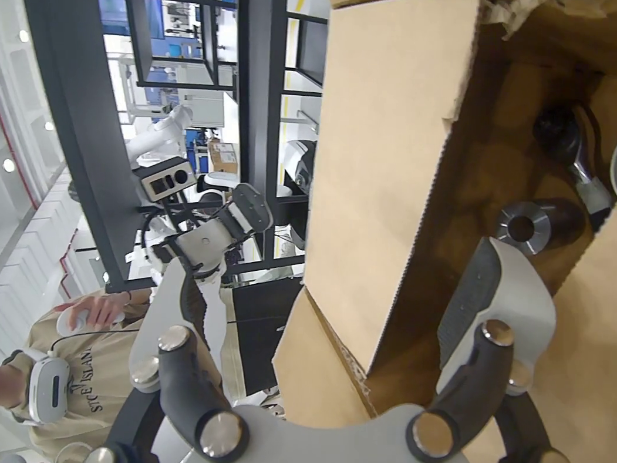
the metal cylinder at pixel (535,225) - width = 3.4 centimeters.
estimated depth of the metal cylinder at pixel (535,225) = 18.5 centimeters.
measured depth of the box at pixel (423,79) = 11.9 centimeters.
